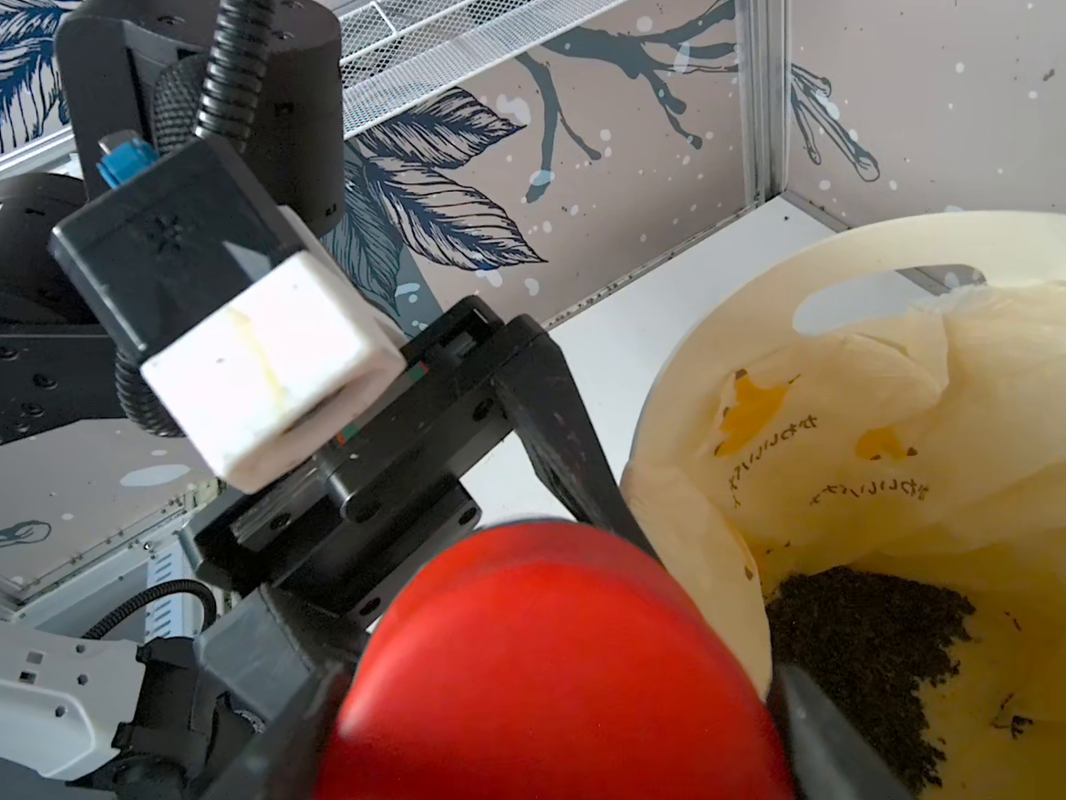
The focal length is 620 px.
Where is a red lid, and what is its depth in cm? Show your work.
Location: (552, 755)
Edges: (340, 711), (766, 711)
Size in the image = 766 − 340 = 426 px
Actual size ≈ 5.5 cm
Distance = focal length × actual size ÷ size in the image = 620 × 5.5 ÷ 426 = 8.0 cm
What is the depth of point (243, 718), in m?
0.483
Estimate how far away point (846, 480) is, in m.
0.395
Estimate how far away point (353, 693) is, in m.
0.081
